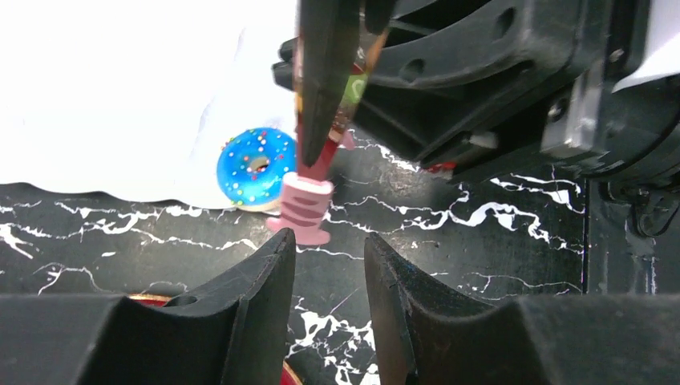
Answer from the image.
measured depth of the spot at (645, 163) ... 11.7 centimetres.
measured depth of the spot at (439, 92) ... 11.7 centimetres.
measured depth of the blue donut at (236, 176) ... 25.0 centimetres.
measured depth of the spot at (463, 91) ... 11.5 centimetres.
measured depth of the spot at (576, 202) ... 32.7 centimetres.
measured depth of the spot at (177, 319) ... 4.2 centimetres.
